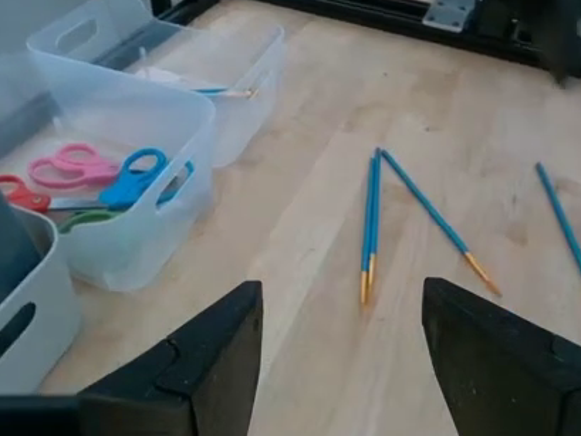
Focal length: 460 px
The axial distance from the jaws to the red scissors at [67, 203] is 24.1 centimeters.
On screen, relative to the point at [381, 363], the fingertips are higher.
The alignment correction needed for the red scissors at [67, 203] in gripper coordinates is 18.9 centimeters to the left and 6.0 centimeters down.
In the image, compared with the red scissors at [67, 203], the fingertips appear lower.
